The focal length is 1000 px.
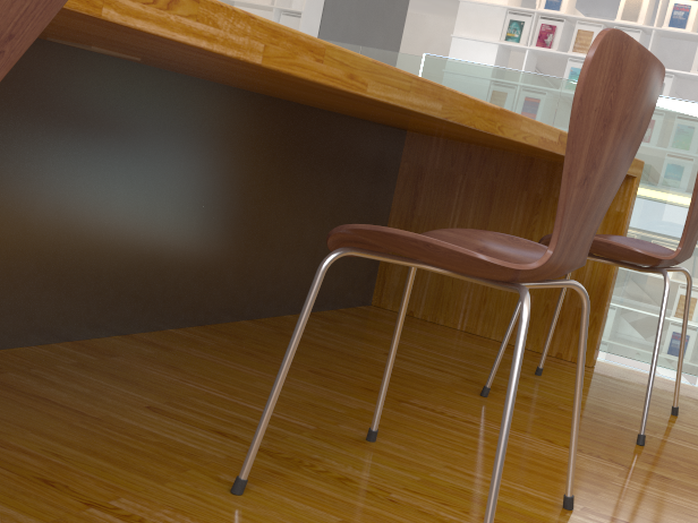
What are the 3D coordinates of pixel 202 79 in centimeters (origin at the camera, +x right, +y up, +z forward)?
(-31, 39, 218)

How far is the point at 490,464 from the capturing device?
5.66 ft

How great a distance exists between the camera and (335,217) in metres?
2.84

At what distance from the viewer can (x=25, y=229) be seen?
6.04 feet

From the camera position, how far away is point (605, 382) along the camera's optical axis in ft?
8.78

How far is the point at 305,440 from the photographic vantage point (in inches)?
65.5

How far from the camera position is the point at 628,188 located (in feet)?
9.14

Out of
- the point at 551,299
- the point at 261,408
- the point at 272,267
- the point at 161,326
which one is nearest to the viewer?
the point at 261,408

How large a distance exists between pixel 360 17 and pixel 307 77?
10.3 m

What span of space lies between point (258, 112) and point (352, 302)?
0.84 m

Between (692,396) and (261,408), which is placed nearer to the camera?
(261,408)

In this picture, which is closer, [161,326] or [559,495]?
[559,495]

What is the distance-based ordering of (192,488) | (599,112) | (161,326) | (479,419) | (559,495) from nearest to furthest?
(599,112) → (192,488) → (559,495) → (479,419) → (161,326)

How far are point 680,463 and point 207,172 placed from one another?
3.91ft

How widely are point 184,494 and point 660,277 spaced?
1928 mm

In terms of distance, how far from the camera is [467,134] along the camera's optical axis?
80.2 inches

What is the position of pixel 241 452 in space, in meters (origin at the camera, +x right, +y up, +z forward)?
(-0.16, -0.29, 1.55)

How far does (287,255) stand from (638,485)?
1190 mm

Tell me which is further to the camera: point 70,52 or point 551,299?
point 551,299

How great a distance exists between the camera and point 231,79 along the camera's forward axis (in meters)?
1.78

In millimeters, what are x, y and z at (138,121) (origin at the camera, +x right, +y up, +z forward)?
(-415, 276, 2038)

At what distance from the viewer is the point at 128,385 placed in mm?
1788

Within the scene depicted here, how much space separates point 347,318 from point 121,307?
0.87 meters
